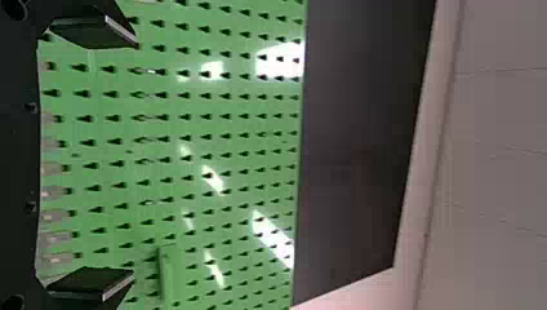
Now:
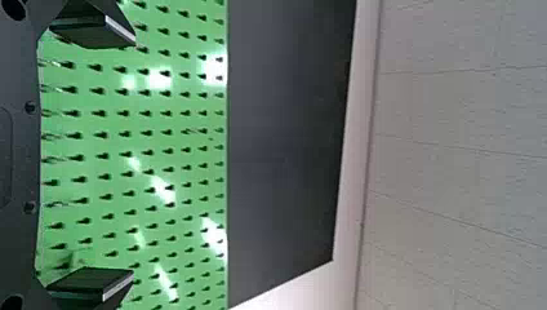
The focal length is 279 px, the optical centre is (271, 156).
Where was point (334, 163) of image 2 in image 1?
[403, 166]
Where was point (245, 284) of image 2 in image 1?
[309, 283]
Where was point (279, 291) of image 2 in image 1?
[340, 293]
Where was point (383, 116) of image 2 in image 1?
[460, 116]
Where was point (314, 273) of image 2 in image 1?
[375, 278]
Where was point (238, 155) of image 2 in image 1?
[306, 157]
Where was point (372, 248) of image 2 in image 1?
[437, 257]
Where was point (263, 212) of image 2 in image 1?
[328, 215]
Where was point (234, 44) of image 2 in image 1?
[309, 44]
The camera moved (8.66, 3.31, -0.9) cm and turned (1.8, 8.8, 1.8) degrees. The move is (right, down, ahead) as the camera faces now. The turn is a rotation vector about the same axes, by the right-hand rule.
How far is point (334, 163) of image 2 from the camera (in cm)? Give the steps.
Match in image 1: (403, 166)
Lens distortion: small
Without the rotation = (403, 166) rotated by (-1.8, -8.8, -1.8) degrees = (354, 171)
Parallax in x = 354 - 334 = 20 px
Pixels from centre = 354 - 271 = 83 px
Depth = (focal length * move right - pixels from centre * move ahead) / parallax = (279 * 8.66 - 83 * (-0.9)) / 20 = (2416.14 - (-74.7)) / 20 = 2490.84 / 20 = 124.5 cm
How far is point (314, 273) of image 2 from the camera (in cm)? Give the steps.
Match in image 1: (375, 278)
Lens distortion: small
Without the rotation = (375, 278) rotated by (-1.8, -8.8, -1.8) degrees = (333, 280)
Parallax in x = 333 - 314 = 19 px
Pixels from centre = 333 - 271 = 62 px
Depth = (focal length * move right - pixels from centre * move ahead) / parallax = (279 * 8.66 - 62 * (-0.9)) / 19 = (2416.14 - (-55.8)) / 19 = 2471.94 / 19 = 130.1 cm
